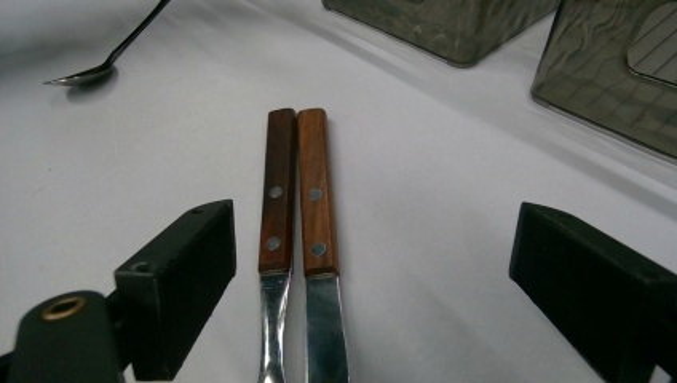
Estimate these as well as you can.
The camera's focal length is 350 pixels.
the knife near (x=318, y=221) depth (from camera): 14.4 centimetres
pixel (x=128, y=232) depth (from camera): 16.5 centimetres
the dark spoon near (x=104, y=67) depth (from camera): 26.2 centimetres
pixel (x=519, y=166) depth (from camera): 15.9 centimetres
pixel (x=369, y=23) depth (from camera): 25.3 centimetres
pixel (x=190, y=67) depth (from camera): 25.6 centimetres
